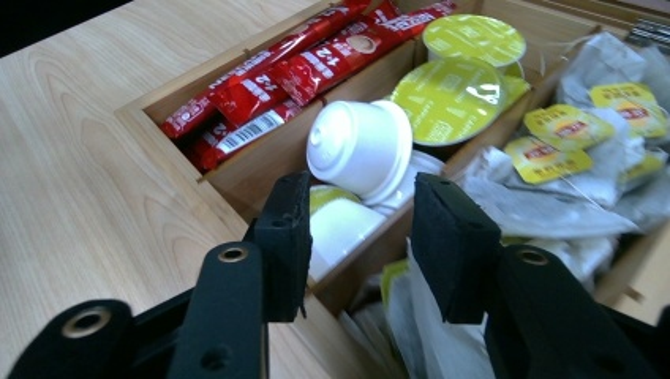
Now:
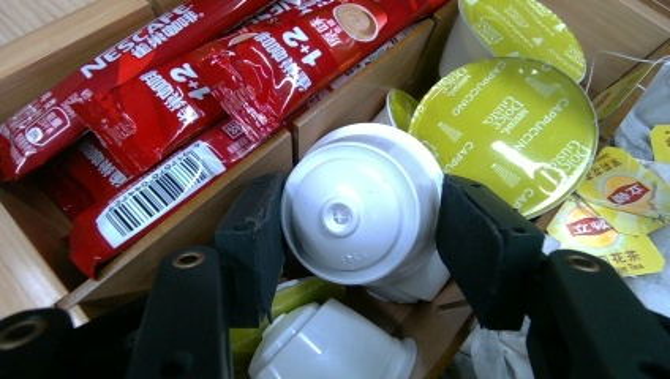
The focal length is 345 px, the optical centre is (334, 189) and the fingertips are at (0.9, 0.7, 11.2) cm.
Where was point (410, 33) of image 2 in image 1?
[398, 48]
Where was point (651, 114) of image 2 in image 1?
[591, 81]
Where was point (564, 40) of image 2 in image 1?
[511, 39]
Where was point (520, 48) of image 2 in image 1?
[464, 50]
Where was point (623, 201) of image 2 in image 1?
[567, 134]
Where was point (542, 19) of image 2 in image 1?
[496, 29]
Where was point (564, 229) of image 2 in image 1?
[522, 156]
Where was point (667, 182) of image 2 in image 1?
[602, 119]
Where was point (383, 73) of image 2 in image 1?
[386, 71]
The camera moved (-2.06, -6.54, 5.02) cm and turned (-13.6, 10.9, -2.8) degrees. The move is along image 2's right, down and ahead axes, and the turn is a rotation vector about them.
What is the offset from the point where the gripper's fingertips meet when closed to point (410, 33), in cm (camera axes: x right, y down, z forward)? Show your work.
Match in image 1: (398, 48)
Lens distortion: small
Corrected for the turn = (398, 48) rotated by (13.6, -10.9, 2.8) degrees = (345, -54)
Parallax in y = -54 - 33 = -87 px
Pixels from centre = -54 - 189 = -243 px
Depth = (focal length * move down - pixels from centre * move ahead) / parallax = (345 * (-6.54) - (-243) * 5.02) / (-87) = (-2256.3 - (-1219.86)) / (-87) = -1036.44 / (-87) = 11.9 cm
Right of the camera = (x - centre x) * depth / focal length = (410 - 334) * 11.9 / 345 = 2.6 cm
Down from the camera = (y - centre y) * depth / focal length = (33 - 189) * 11.9 / 345 = -5.4 cm
From the fingertips = (right, down, depth) - fingertips = (2.6, -5.4, 11.9) - (0.9, 0.7, 11.2) = (1.7, -6.1, 0.7) cm
If I closed now, would that point be between the fingertips? no
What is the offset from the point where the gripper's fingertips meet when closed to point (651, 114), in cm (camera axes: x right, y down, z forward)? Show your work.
Match in image 1: (591, 81)
Lens distortion: small
Corrected for the turn = (591, 81) rotated by (13.6, -10.9, 2.8) degrees = (526, 13)
Parallax in x = 526 - 651 = -125 px
Pixels from centre = 526 - 334 = 192 px
Depth = (focal length * move right - pixels from centre * move ahead) / parallax = (345 * (-2.06) - 192 * 5.02) / (-125) = (-710.7 - 963.84) / (-125) = -1674.54 / (-125) = 13.4 cm
Right of the camera ~ 12.5 cm
Down from the camera ~ -2.9 cm
From the fingertips = (right, down, depth) - fingertips = (12.5, -2.9, 13.4) - (0.9, 0.7, 11.2) = (11.6, -3.6, 2.2) cm
If I closed now, would that point be between the fingertips? no
